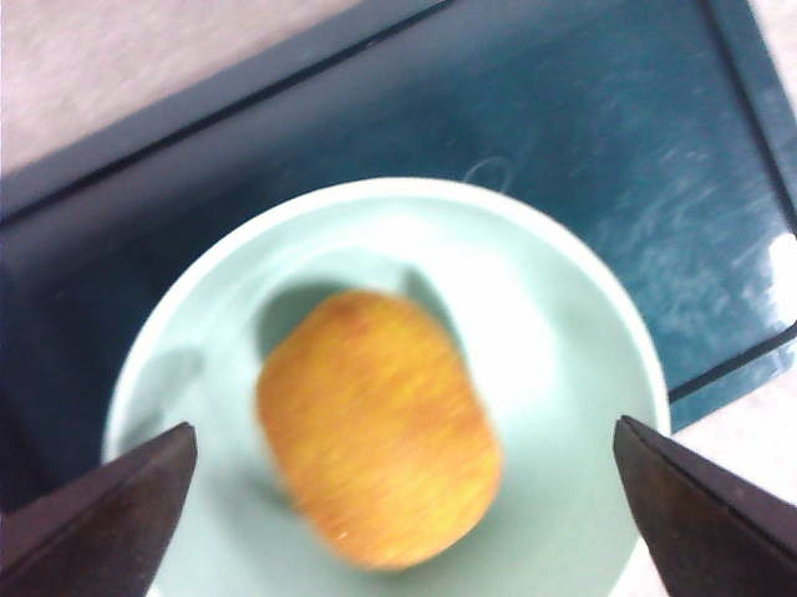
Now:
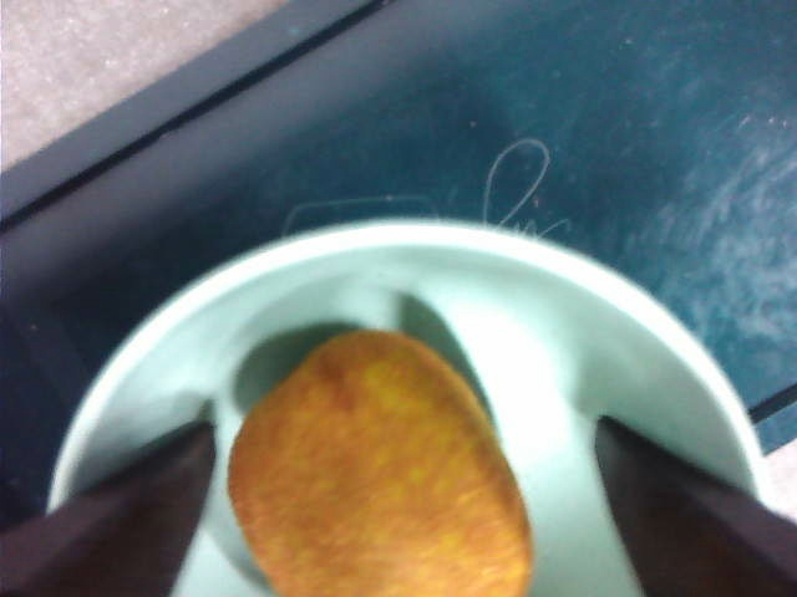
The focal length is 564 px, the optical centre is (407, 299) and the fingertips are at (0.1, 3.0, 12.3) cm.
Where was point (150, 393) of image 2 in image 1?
[181, 340]
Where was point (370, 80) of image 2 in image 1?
[364, 100]
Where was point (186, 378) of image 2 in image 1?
[210, 327]
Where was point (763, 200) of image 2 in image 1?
[683, 219]
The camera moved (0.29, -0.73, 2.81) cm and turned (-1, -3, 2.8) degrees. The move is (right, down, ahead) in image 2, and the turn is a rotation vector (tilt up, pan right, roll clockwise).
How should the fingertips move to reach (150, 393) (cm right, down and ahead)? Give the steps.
Match in image 1: (181, 340)
Lens distortion: small
With the camera's turn undone = (181, 340) rotated by (1, 3, -2.8) degrees = (217, 339)
Parallax in x = 217 - 150 = 67 px
Pixels from centre = 217 - 407 = -190 px
Depth = (focal length * move right - pixels from centre * move ahead) / parallax = (564 * 0.29 - (-190) * 2.81) / 67 = (163.56 - (-533.9)) / 67 = 697.46 / 67 = 10.4 cm
Right of the camera = (x - centre x) * depth / focal length = (150 - 407) * 10.4 / 564 = -4.7 cm
Down from the camera = (y - centre y) * depth / focal length = (393 - 299) * 10.4 / 564 = 1.7 cm
Offset = (right, down, depth) - fingertips = (-4.7, 1.7, 10.4) - (0.1, 3.0, 12.3) = (-4.8, -1.3, -1.9) cm
Between the fingers? no
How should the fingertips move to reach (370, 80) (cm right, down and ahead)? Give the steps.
Match in image 1: (364, 100)
Lens distortion: small, but the point shifts too little to triangulate reliably
Depth by eye ~ 14.8 cm
Right of the camera = (x - centre x) * depth / focal length = (370 - 407) * 14.8 / 564 = -1.0 cm
Down from the camera = (y - centre y) * depth / focal length = (80 - 299) * 14.8 / 564 = -5.7 cm
Offset = (right, down, depth) - fingertips = (-1.0, -5.7, 14.8) - (0.1, 3.0, 12.3) = (-1.1, -8.7, 2.5) cm
Between the fingers? no
